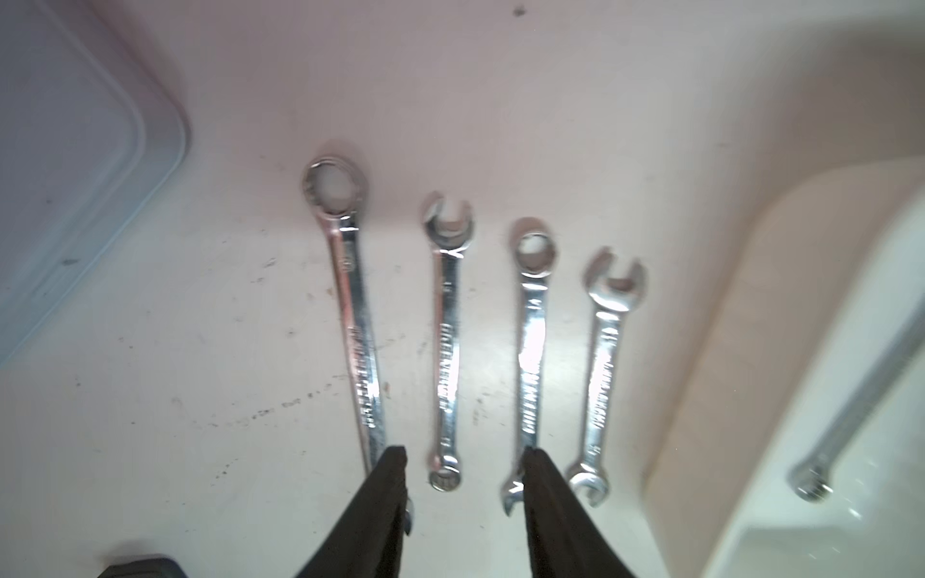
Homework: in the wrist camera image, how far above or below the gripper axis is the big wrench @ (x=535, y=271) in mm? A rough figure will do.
up by 15
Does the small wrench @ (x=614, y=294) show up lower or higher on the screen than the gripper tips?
higher
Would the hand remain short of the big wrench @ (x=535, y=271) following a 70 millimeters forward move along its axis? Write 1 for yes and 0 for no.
1
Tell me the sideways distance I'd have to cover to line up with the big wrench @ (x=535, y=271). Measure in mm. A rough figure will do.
right by 39
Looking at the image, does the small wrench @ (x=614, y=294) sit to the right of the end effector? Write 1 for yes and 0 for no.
1
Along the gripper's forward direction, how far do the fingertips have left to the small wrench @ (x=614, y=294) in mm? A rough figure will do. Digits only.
92
